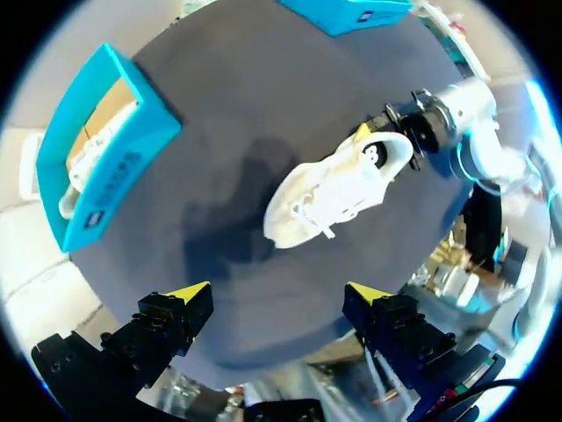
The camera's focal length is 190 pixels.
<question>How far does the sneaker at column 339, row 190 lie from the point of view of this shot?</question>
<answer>~9.7 inches.</answer>
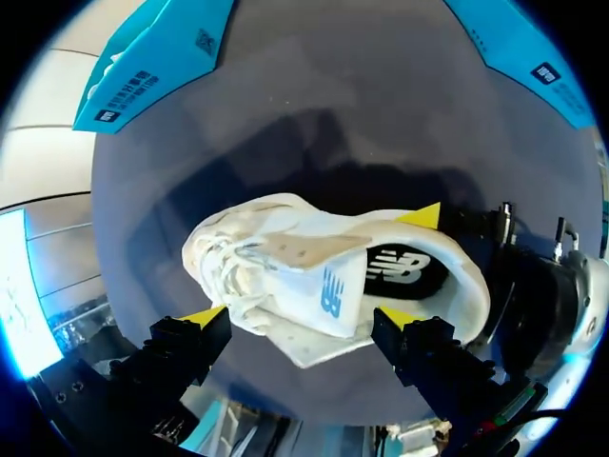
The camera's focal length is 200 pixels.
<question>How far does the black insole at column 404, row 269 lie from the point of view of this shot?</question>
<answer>~6.1 inches.</answer>
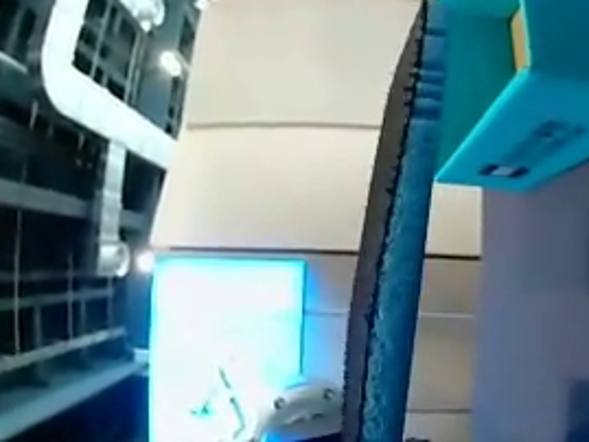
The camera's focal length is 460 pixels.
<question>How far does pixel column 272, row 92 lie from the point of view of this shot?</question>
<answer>~87.9 inches.</answer>
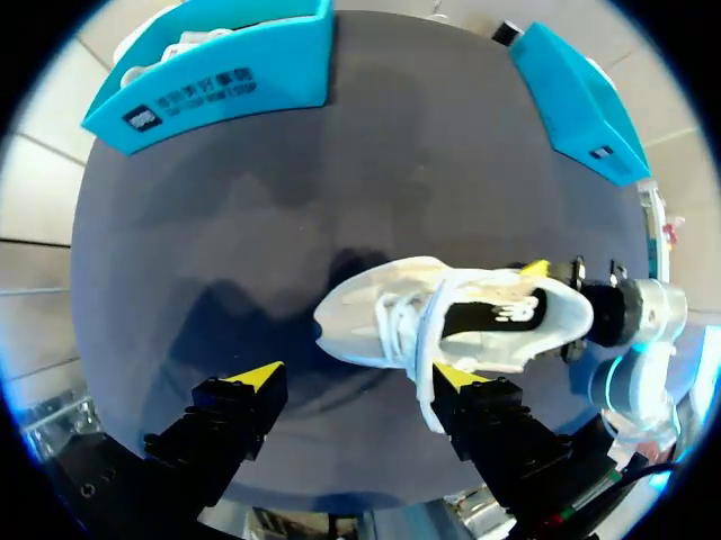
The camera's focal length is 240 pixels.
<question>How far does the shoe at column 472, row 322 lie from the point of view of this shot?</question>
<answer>~9.2 inches.</answer>
